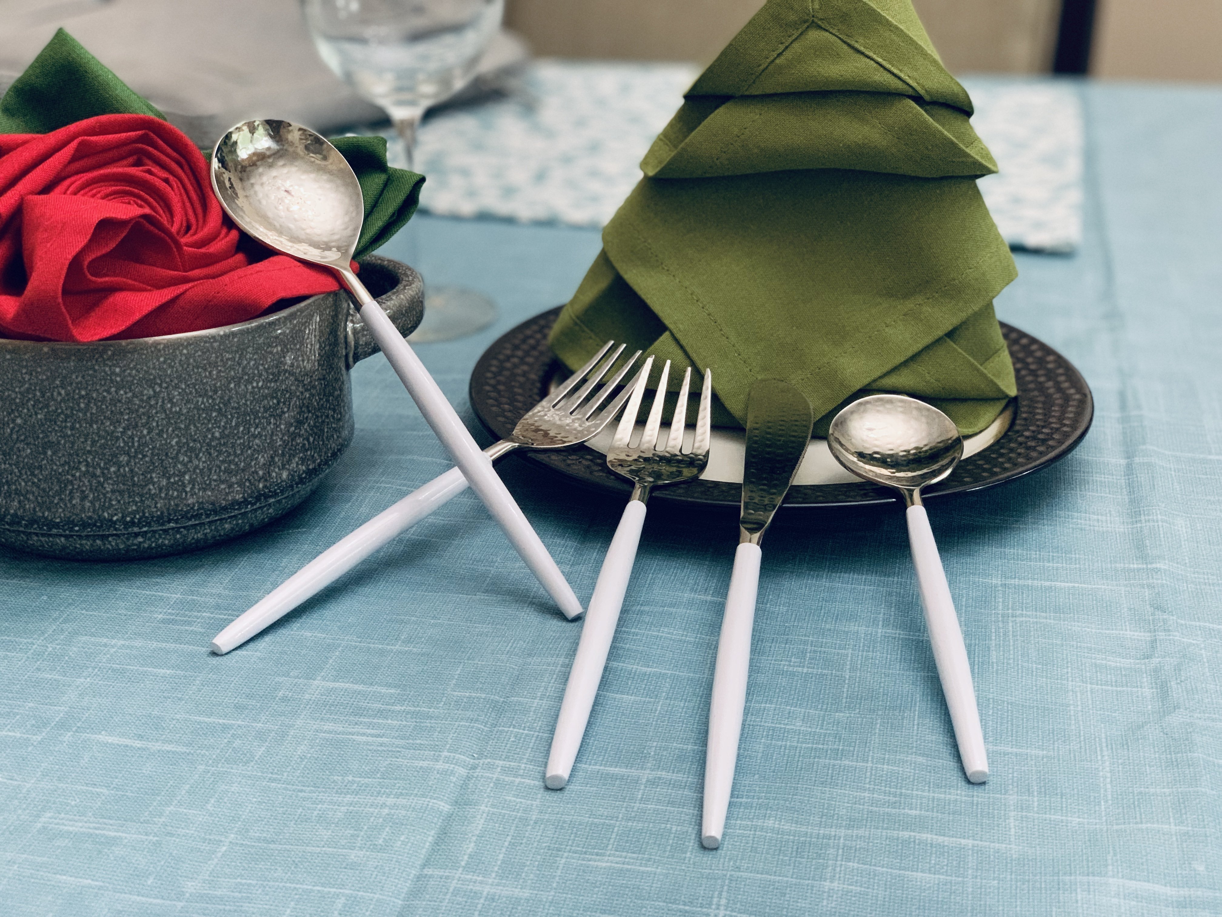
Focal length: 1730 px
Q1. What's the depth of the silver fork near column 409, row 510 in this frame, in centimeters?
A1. Approximately 64.1 centimeters.

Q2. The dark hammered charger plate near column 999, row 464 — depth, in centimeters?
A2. Approximately 64.4 centimeters.

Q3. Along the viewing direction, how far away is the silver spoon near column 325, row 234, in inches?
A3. Approximately 25.5 inches.

